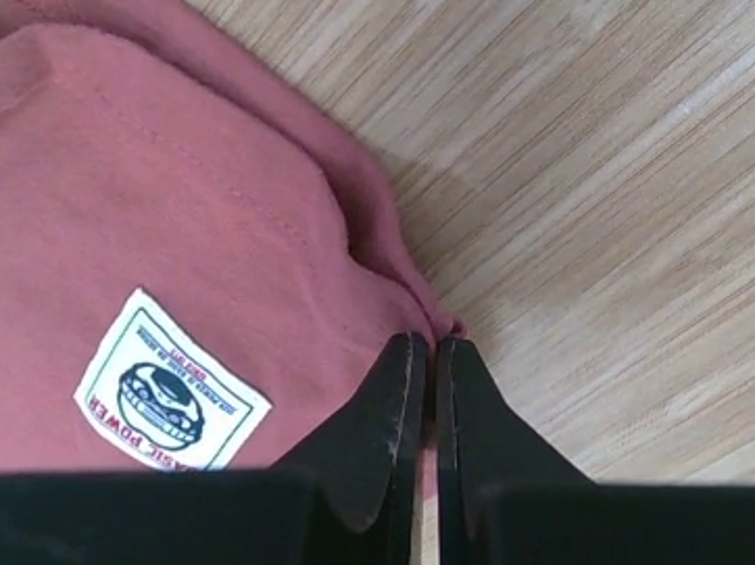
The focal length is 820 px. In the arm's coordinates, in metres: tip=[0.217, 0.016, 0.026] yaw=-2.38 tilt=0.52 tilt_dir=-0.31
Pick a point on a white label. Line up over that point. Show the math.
White label: pixel (155, 395)
Going straight down, the gripper lands at: (455, 318)
Error right in the image ≈ -0.068 m
Error up in the image ≈ -0.026 m
Image right, in the arm's axes = (cos(yaw), sin(yaw)) = (cos(-2.38), sin(-2.38)) = (-0.724, -0.690)
Image up, in the arm's axes = (-sin(yaw), cos(yaw)) = (0.690, -0.724)
Move = error right × image right + error up × image up = -0.068 × (-0.724, -0.690) + (-0.026) × (0.690, -0.724) = (0.031, 0.066) m
Goal = tip + move = (0.217, 0.016) + (0.031, 0.066) = (0.248, 0.082) m
Distance to move = √(0.031² + 0.066²) = 0.073 m
Lined up before the move (within 0.02 m)? 0.073 ≥ 0.02, so no
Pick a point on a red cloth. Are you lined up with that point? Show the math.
Red cloth: pixel (19, 136)
Going straight down, the gripper lands at: (455, 318)
Error right in the image ≈ -0.088 m
Error up in the image ≈ 0.033 m
Image right, in the arm's axes = (cos(yaw), sin(yaw)) = (cos(-2.38), sin(-2.38)) = (-0.724, -0.690)
Image up, in the arm's axes = (-sin(yaw), cos(yaw)) = (0.690, -0.724)
Move = error right × image right + error up × image up = -0.088 × (-0.724, -0.690) + 0.033 × (0.690, -0.724) = (0.086, 0.037) m
Goal = tip + move = (0.217, 0.016) + (0.086, 0.037) = (0.303, 0.053) m
Distance to move = √(0.086² + 0.037²) = 0.094 m
Lined up (within 0.02 m)? 0.094 ≥ 0.02, so no
